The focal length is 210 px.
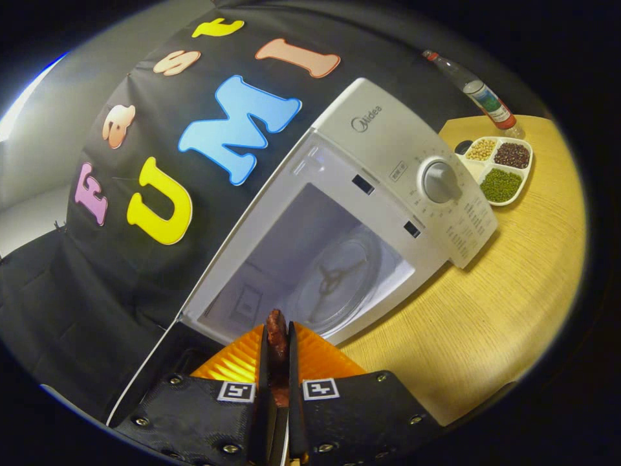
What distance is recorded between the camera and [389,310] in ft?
0.843

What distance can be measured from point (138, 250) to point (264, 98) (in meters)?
0.784

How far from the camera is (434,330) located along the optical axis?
7.04 inches

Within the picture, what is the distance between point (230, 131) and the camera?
53.2 centimetres

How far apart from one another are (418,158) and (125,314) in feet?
3.648

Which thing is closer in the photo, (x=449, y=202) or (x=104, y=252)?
(x=449, y=202)

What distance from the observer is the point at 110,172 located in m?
0.552

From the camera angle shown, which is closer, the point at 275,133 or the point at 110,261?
the point at 275,133

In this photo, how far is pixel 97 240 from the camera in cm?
62.0

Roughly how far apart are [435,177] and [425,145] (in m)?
0.031

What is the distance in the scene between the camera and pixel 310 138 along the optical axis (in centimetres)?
14.5

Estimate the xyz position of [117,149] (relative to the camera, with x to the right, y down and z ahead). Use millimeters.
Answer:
(-767, -418, 528)

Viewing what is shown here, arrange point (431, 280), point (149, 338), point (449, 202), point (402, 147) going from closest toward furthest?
point (402, 147) < point (449, 202) < point (431, 280) < point (149, 338)

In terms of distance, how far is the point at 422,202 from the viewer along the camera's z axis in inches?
6.46

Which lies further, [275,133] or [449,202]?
[275,133]

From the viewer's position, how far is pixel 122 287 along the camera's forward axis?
663 millimetres

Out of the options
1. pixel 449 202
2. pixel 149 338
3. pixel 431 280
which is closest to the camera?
pixel 449 202

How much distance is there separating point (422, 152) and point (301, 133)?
474mm

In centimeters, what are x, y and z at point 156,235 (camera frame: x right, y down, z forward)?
(-55.2, 0.6, 62.3)

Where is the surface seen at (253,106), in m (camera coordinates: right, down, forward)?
(-0.149, -0.436, 0.508)

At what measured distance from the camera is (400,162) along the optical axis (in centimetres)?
14.8

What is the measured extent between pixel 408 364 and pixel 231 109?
2.513 feet

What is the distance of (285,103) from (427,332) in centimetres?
66.9
